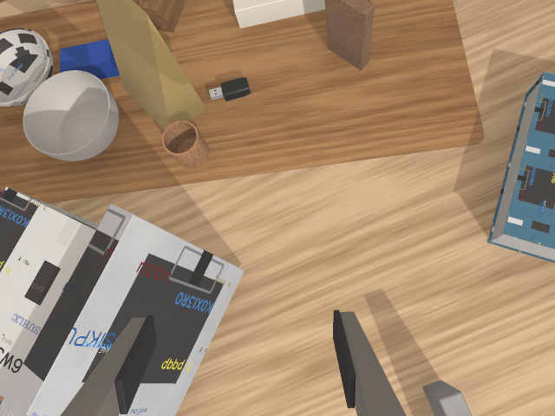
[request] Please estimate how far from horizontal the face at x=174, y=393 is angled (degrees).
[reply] 74
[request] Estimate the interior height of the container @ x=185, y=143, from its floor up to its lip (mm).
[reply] 31
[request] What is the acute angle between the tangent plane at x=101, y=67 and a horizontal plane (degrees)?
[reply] 89
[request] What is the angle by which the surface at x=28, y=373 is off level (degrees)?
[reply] 16
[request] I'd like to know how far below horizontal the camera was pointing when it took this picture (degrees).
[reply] 73
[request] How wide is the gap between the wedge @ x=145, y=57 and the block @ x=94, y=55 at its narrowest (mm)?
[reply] 13
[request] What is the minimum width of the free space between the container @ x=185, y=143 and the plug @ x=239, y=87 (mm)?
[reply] 37
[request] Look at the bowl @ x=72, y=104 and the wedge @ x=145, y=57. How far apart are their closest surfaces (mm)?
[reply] 18
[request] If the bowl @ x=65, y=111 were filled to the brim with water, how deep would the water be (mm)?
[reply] 34
